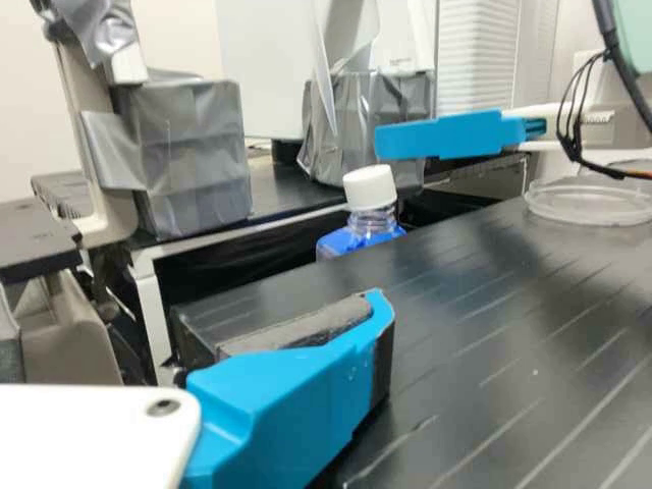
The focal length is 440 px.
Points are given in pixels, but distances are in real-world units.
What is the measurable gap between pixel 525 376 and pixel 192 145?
27.2 centimetres

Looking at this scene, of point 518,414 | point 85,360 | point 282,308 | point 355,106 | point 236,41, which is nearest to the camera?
point 518,414

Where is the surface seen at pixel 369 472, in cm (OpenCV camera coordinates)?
(1.2, 6.6, 12.9)

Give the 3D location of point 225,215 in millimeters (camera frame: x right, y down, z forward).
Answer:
(-83, -24, 367)

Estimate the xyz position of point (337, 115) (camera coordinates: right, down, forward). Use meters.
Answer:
(0.012, -0.130, 0.448)

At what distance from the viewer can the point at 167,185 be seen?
329 millimetres

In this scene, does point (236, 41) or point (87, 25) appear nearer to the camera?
point (87, 25)

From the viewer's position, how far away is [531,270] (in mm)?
258

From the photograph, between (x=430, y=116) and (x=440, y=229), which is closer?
(x=440, y=229)

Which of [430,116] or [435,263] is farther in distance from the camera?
[430,116]

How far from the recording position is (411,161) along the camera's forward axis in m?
0.47

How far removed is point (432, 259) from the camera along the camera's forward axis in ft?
0.92

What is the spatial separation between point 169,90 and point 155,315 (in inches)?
6.70

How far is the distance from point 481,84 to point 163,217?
1.216 ft

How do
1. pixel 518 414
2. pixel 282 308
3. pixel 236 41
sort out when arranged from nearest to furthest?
pixel 518 414, pixel 282 308, pixel 236 41

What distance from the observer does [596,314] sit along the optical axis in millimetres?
209

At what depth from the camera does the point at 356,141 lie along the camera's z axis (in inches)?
17.36

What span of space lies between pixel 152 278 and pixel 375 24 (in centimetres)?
33.0

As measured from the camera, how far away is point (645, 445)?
0.13 metres

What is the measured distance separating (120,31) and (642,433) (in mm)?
326

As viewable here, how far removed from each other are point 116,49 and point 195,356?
0.20m

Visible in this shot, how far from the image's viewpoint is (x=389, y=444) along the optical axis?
0.456 ft

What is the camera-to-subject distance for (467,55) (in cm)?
47.3
